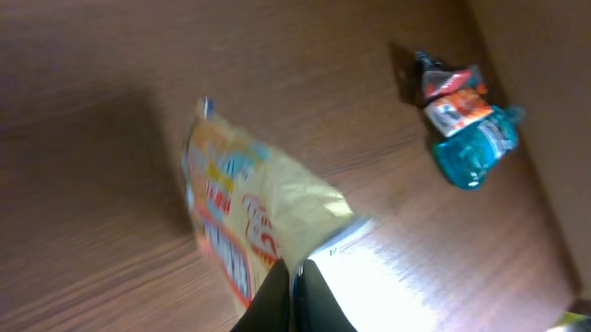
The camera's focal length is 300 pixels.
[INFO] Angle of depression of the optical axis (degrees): 66 degrees
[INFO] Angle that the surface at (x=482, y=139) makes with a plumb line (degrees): 82 degrees
